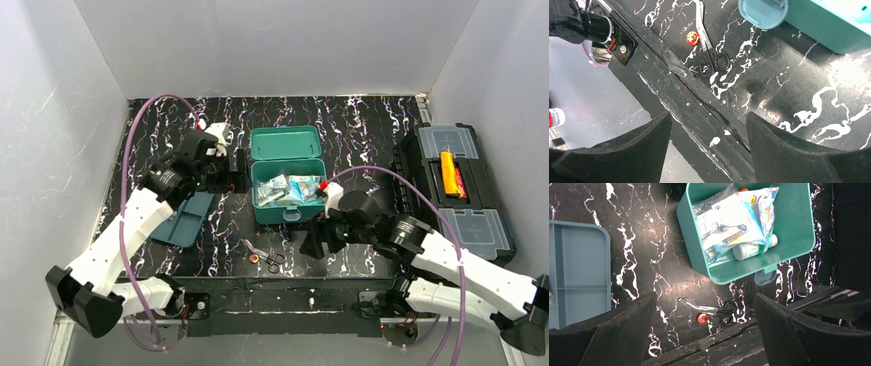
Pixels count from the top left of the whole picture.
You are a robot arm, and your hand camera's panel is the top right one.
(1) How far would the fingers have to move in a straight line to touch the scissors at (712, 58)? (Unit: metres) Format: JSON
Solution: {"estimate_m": 0.172}
